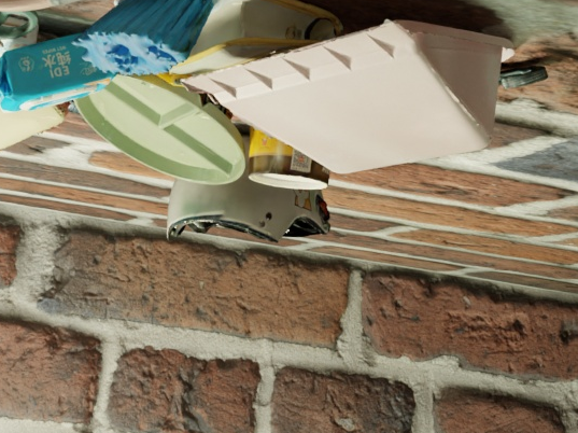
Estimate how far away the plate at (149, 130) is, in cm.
120.2
